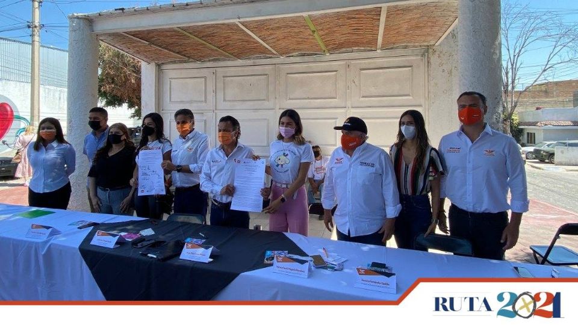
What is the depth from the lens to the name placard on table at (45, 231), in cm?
233.6
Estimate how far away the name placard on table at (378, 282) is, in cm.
155.1
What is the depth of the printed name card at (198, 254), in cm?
191.3
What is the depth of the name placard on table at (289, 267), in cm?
171.1
